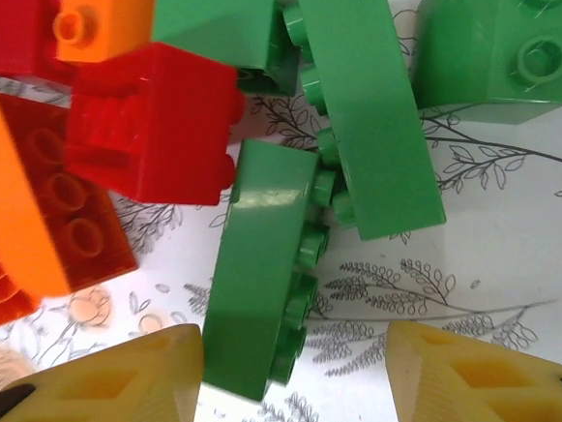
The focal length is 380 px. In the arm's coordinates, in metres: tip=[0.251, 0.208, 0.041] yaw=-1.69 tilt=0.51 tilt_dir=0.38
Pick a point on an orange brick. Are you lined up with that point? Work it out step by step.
Orange brick: pixel (60, 242)
Going straight down, the gripper lands at: (297, 336)
Offset right in the picture ≈ -0.069 m
Offset up in the picture ≈ 0.023 m
Picture right, in the arm's axes = (cos(yaw), sin(yaw)) = (cos(-1.69), sin(-1.69)) = (-0.119, -0.993)
Picture up, in the arm's axes = (-sin(yaw), cos(yaw)) = (0.993, -0.119)
Move = offset right · picture right + offset up · picture up = -0.069 · (-0.119, -0.993) + 0.023 · (0.993, -0.119) = (0.031, 0.066) m
Target = tip + move = (0.251, 0.208) + (0.031, 0.066) = (0.282, 0.274) m
Distance to move = √(0.031² + 0.066²) = 0.073 m
Lined up (within 0.02 m)? 0.073 ≥ 0.02, so no
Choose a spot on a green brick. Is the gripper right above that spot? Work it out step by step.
Green brick: pixel (275, 237)
Going straight down, the gripper lands at: (297, 336)
Offset right in the picture ≈ -0.003 m
Offset up in the picture ≈ 0.026 m
Picture right, in the arm's axes = (cos(yaw), sin(yaw)) = (cos(-1.69), sin(-1.69)) = (-0.119, -0.993)
Picture up, in the arm's axes = (-sin(yaw), cos(yaw)) = (0.993, -0.119)
Move = offset right · picture right + offset up · picture up = -0.003 · (-0.119, -0.993) + 0.026 · (0.993, -0.119) = (0.026, 0.000) m
Target = tip + move = (0.251, 0.208) + (0.026, 0.000) = (0.277, 0.208) m
Distance to move = √(0.026² + 0.000²) = 0.026 m
Lined up (within 0.02 m)? 0.026 ≥ 0.02, so no
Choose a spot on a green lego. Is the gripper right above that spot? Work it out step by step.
Green lego: pixel (498, 24)
Going straight down, the gripper lands at: (297, 336)
Offset right in the picture ≈ 0.047 m
Offset up in the picture ≈ 0.071 m
Picture right, in the arm's axes = (cos(yaw), sin(yaw)) = (cos(-1.69), sin(-1.69)) = (-0.119, -0.993)
Picture up, in the arm's axes = (-sin(yaw), cos(yaw)) = (0.993, -0.119)
Move = offset right · picture right + offset up · picture up = 0.047 · (-0.119, -0.993) + 0.071 · (0.993, -0.119) = (0.065, -0.055) m
Target = tip + move = (0.251, 0.208) + (0.065, -0.055) = (0.316, 0.153) m
Distance to move = √(0.065² + (-0.055)²) = 0.085 m
Lined up (within 0.02 m)? 0.085 ≥ 0.02, so no
